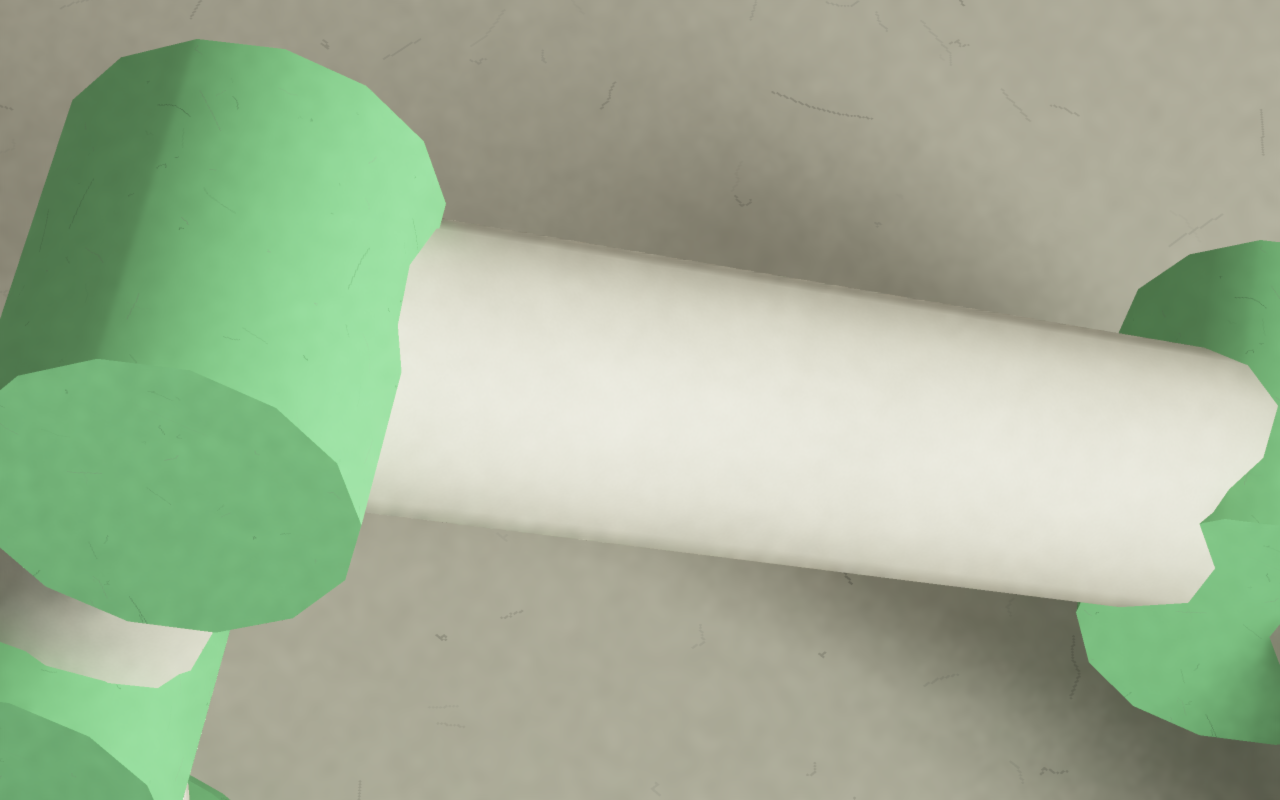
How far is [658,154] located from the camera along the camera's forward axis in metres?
1.692

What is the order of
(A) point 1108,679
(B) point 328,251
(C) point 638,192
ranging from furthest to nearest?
(C) point 638,192 > (A) point 1108,679 > (B) point 328,251

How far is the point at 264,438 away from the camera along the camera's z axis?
121.2 centimetres

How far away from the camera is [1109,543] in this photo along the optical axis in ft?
4.634

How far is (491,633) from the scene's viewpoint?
1.566m

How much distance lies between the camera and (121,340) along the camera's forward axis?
1204 millimetres

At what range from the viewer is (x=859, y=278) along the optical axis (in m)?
1.658

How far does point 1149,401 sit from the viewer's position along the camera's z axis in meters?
1.417

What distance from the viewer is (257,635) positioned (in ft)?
5.136

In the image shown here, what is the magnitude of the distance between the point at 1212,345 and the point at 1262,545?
2.64 inches

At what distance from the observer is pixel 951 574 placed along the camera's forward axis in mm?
1400

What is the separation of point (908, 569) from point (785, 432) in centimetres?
7.5

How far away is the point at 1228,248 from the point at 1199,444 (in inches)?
3.49

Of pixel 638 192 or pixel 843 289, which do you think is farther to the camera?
pixel 638 192

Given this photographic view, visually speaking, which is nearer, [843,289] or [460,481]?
[460,481]

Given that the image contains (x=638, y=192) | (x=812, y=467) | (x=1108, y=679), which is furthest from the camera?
(x=638, y=192)

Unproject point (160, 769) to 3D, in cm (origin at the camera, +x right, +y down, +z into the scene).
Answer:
(-11.6, 8.9, 132.5)

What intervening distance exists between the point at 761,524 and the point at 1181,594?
5.99 inches

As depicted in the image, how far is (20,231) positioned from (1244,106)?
38.1cm

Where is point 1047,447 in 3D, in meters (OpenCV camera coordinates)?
(0.103, 0.012, 1.389)

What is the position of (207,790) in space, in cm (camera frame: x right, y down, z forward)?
(-11.7, 10.6, 148.5)

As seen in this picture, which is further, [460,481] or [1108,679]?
[1108,679]

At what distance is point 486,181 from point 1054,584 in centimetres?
32.7
